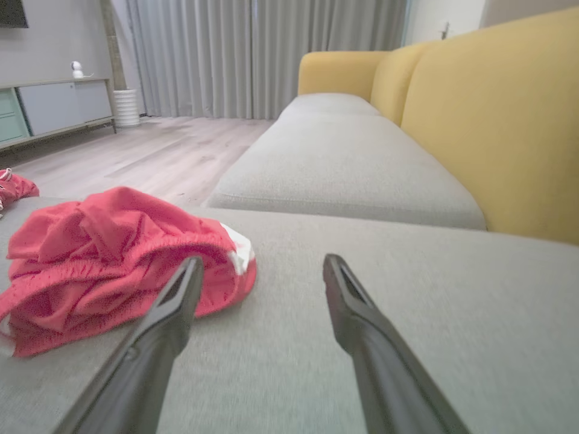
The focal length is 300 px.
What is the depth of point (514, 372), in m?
0.193
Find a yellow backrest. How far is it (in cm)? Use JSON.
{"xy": [525, 110], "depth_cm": 49.6}
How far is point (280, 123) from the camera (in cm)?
122.5
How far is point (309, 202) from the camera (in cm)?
56.7
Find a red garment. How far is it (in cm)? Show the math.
Pixel: (101, 248)
Edges: (97, 194), (126, 321)
Size in pixels = sqrt((126 - 97)^2 + (321 - 194)^2) = 130 px
True size ≈ 9.6 cm
Distance = focal length * true size / size in pixels = 300 * 9.6 / 130 = 22.2 cm
